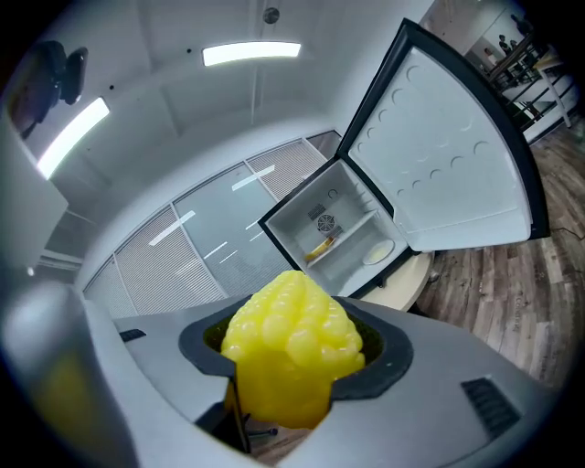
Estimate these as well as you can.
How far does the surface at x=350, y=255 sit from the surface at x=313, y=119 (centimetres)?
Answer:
279.3 centimetres.
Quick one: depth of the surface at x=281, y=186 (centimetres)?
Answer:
171.0 centimetres.
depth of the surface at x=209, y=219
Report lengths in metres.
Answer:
1.406 metres.
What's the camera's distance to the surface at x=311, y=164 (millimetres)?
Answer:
1909 millimetres.
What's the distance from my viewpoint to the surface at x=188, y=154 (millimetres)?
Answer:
1547 millimetres.
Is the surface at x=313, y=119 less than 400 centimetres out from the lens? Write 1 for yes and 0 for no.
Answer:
1
